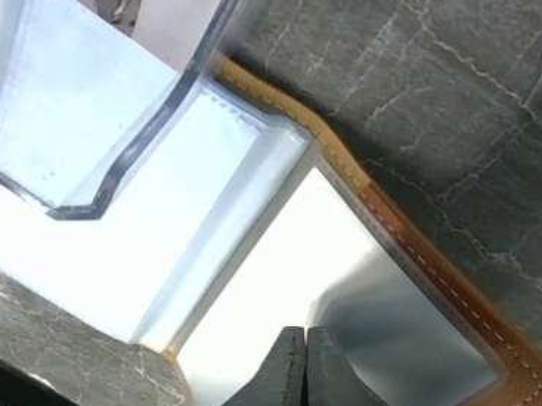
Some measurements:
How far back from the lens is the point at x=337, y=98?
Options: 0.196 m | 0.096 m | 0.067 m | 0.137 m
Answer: 0.137 m
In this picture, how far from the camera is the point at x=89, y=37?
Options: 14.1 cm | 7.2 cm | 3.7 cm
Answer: 14.1 cm
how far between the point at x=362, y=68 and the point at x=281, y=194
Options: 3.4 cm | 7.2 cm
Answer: 3.4 cm
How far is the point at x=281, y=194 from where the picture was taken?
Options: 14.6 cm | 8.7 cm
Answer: 14.6 cm
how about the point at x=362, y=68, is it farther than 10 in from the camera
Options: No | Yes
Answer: No
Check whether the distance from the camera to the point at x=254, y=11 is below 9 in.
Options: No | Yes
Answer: Yes
